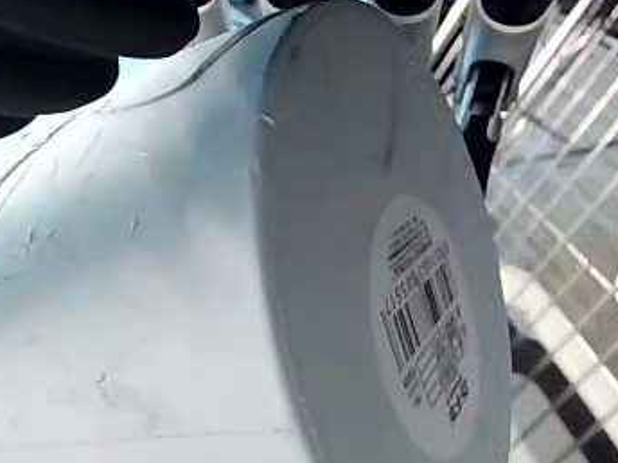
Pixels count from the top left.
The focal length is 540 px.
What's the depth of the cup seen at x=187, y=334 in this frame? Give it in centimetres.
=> I'd say 6.9 centimetres.
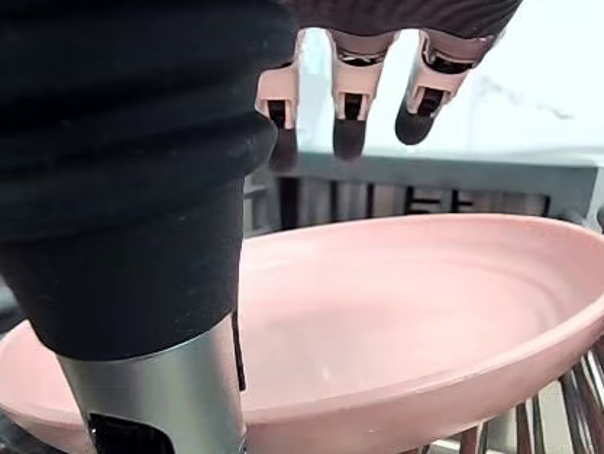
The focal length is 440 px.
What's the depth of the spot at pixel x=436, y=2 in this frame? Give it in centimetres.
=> I'd say 9.0 centimetres.
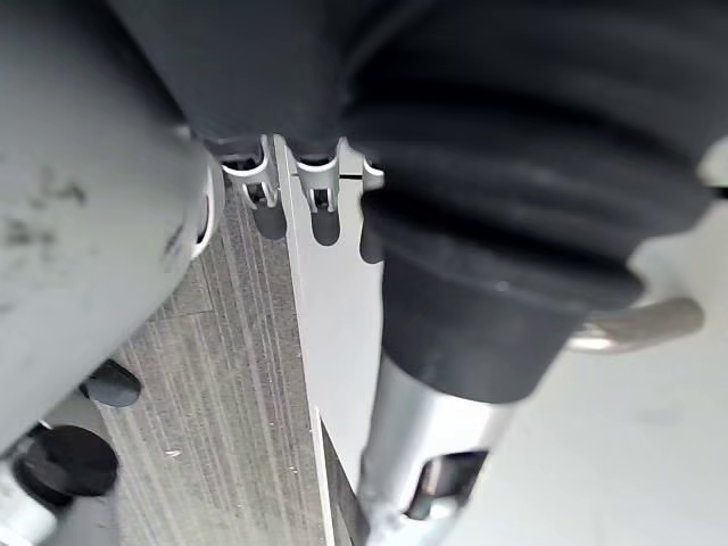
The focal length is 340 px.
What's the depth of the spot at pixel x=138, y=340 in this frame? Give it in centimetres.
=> I'd say 62.7 centimetres.
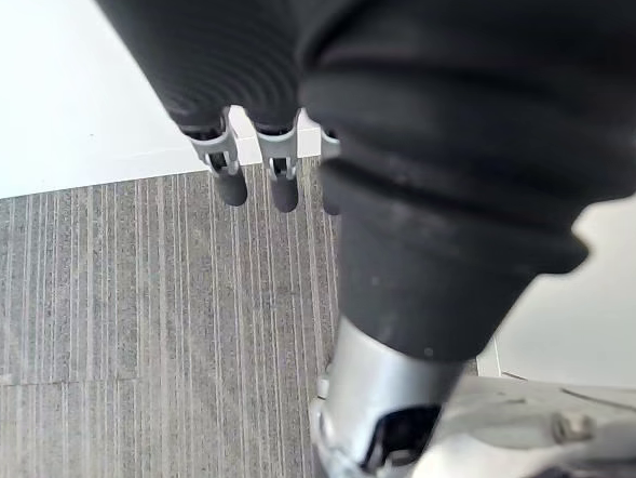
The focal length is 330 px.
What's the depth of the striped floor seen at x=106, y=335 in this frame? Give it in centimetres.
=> I'd say 63.9 centimetres.
